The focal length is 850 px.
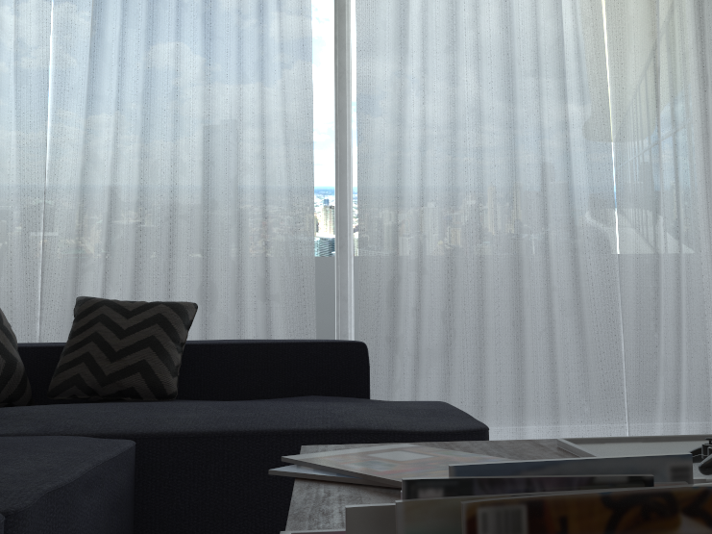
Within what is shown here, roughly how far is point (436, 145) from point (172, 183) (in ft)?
3.71

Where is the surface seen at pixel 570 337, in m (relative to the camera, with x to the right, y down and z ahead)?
(0.90, 0.29, 3.56)

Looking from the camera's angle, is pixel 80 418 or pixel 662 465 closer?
pixel 662 465

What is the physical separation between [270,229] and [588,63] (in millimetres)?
1572

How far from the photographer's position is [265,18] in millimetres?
3623

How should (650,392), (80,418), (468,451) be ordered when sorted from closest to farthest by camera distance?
1. (468,451)
2. (80,418)
3. (650,392)

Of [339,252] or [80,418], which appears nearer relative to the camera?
[80,418]

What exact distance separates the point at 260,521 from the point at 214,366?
0.93 m

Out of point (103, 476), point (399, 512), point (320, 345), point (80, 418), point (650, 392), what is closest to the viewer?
point (399, 512)

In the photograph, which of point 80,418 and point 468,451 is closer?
point 468,451

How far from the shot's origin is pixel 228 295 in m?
3.59

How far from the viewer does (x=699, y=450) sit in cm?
108

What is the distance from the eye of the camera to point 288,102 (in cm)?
363

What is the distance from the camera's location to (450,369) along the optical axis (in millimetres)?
3495

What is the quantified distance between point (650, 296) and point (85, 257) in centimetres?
236

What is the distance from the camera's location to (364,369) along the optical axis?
291cm

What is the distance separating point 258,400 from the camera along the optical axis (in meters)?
2.68

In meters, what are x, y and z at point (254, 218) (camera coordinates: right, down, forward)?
(-0.43, -0.21, 3.62)

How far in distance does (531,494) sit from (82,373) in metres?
2.20

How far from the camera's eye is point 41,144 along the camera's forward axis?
3.58 m

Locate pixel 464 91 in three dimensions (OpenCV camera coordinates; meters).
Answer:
(0.47, -0.76, 3.65)

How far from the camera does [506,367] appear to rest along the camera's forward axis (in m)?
3.54

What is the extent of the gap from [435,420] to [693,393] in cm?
181
